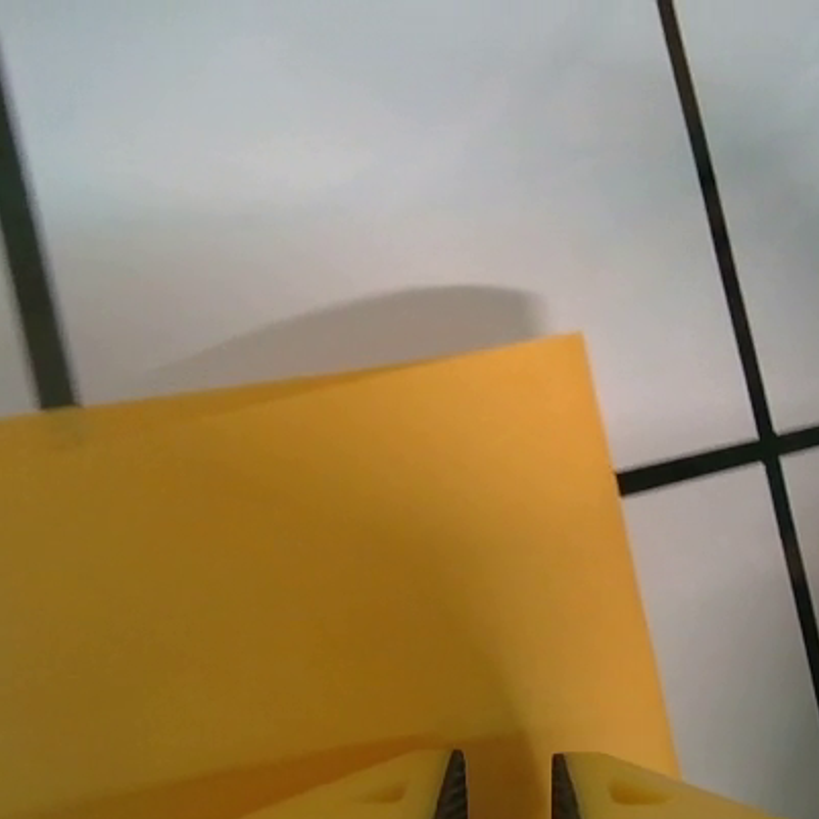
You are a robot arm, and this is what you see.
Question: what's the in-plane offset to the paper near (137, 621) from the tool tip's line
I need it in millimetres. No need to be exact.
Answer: That's 39 millimeters to the left and 23 millimeters up.

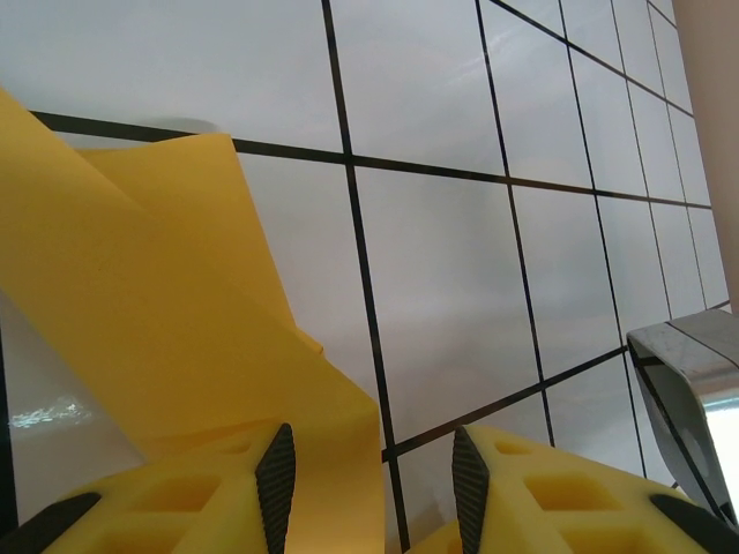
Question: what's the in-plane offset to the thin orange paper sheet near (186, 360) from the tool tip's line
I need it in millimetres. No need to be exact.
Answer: That's 44 millimeters to the left and 7 millimeters up.

